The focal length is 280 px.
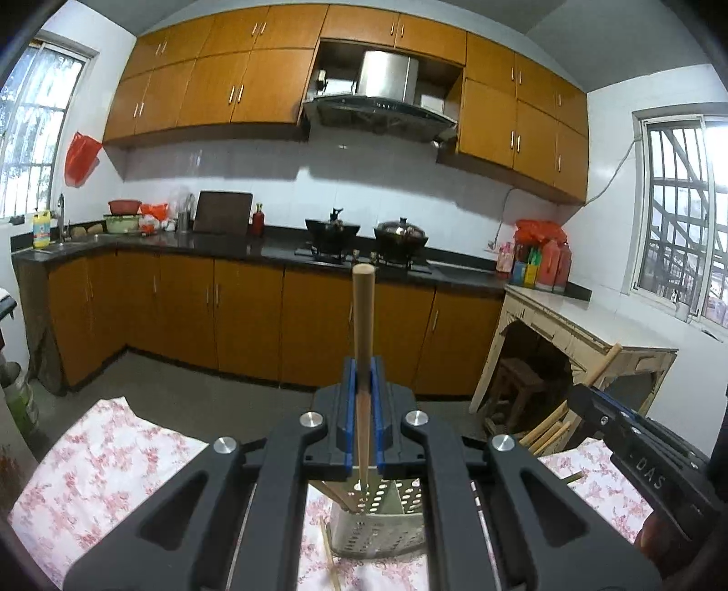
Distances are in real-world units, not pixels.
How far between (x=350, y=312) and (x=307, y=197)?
87.0 centimetres

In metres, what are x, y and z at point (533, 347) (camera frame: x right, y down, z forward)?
(1.023, 0.303, 1.437)

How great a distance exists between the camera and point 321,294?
1.36m

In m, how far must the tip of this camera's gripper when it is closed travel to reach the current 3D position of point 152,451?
0.44

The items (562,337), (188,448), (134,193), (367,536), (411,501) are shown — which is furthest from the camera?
(134,193)

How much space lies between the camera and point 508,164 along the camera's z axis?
139.9 cm

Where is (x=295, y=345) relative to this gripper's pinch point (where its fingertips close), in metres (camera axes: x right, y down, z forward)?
(-0.359, 0.219, 1.297)

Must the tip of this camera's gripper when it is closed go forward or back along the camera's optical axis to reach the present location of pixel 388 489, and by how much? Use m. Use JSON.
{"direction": "forward", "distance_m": 0.127}

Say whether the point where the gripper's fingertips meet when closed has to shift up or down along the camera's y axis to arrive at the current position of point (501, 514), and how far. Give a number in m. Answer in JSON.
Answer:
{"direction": "down", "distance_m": 0.019}

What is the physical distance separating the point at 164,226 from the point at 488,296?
217.5 cm

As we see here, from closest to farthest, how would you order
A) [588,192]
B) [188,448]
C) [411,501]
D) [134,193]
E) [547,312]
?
[411,501], [188,448], [547,312], [588,192], [134,193]

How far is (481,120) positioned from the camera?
1317mm

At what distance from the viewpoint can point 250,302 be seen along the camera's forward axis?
1339 mm

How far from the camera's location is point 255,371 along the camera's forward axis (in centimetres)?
146.6

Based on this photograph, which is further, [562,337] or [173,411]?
[173,411]

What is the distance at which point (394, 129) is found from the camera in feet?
4.96

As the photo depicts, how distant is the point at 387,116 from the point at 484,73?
75.8 centimetres

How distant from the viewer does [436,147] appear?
5.569 ft

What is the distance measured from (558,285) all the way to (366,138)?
1.69m

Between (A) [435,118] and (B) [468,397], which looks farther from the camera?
(B) [468,397]

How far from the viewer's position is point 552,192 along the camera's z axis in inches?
62.64

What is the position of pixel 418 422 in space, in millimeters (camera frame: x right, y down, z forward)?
(16, 37, 76)

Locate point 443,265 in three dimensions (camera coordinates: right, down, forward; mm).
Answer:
(536, -213, 1819)

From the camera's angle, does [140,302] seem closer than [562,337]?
No

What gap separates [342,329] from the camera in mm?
1417

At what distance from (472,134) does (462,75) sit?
43.9 centimetres

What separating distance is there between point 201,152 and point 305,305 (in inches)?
56.44
